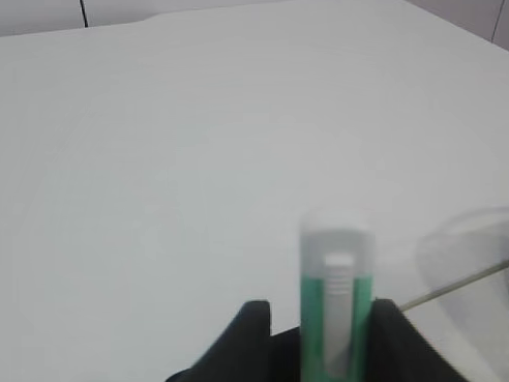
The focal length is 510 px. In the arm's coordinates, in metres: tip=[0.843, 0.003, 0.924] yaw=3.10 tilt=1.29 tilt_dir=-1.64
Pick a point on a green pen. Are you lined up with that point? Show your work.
Green pen: pixel (324, 374)
Going straight down, the gripper lands at: (319, 336)
Error right in the image ≈ 0.001 m
Error up in the image ≈ -0.008 m
Image right, in the arm's axes = (cos(yaw), sin(yaw)) = (cos(3.10), sin(3.10)) = (-0.999, 0.042)
Image up, in the arm's axes = (-sin(yaw), cos(yaw)) = (-0.042, -0.999)
Move = error right × image right + error up × image up = 0.001 × (-0.999, 0.042) + (-0.008) × (-0.042, -0.999) = (-0.001, 0.008) m
New position = tip + move = (0.843, 0.003) + (-0.001, 0.008) = (0.842, 0.011) m
Length of the move = √((-0.001)² + 0.008²) = 0.008 m
Lined up (within 0.02 m)? 0.008 < 0.02, so yes
